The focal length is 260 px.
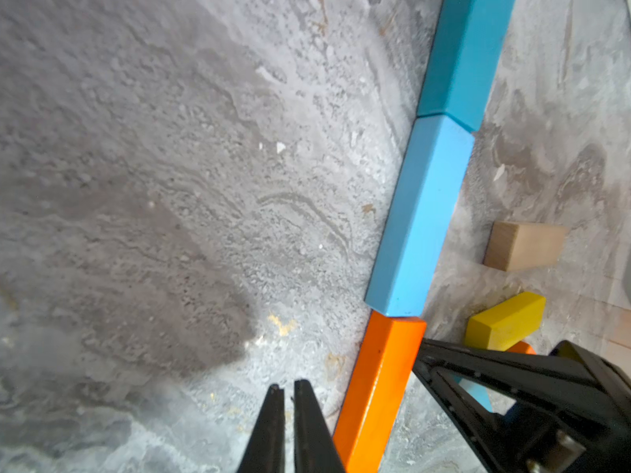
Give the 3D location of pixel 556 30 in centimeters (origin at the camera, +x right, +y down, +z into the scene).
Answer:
(14.6, -11.8, 18.1)

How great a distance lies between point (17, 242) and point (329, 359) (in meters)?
0.121

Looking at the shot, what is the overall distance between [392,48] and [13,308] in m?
0.149

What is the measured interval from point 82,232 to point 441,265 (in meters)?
0.174

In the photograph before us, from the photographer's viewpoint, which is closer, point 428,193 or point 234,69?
point 234,69

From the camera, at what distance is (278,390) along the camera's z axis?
0.086m

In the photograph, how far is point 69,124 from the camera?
6.0 centimetres

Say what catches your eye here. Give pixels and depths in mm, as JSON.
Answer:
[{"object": "yellow block", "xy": [506, 321], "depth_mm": 205}, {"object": "orange block", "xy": [380, 388], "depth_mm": 134}, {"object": "tan block", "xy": [525, 245], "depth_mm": 192}]

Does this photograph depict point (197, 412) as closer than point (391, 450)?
Yes

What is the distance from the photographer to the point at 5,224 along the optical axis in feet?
0.185

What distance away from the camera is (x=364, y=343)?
0.139m

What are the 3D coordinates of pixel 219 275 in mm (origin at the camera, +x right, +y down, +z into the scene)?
(-34, 13, 90)

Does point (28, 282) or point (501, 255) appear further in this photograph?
point (501, 255)

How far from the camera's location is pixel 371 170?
120 mm

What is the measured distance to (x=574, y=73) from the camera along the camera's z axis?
0.208 meters

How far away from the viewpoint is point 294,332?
0.374 feet

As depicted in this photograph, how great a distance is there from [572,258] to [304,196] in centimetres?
34.1

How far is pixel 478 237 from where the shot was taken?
186mm
